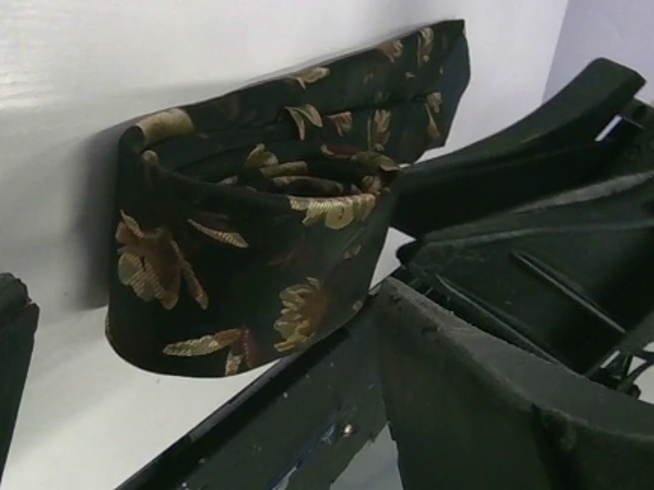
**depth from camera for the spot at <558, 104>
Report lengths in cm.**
Maybe 27.7cm.

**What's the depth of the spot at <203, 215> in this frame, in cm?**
I'd say 15.6cm.

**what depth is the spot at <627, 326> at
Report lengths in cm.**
23.5cm, roughly.

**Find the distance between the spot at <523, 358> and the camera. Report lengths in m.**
That's 0.099m.

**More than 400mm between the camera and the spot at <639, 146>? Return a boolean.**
False

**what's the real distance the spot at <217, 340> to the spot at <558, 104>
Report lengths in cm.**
Approximately 18.0cm.

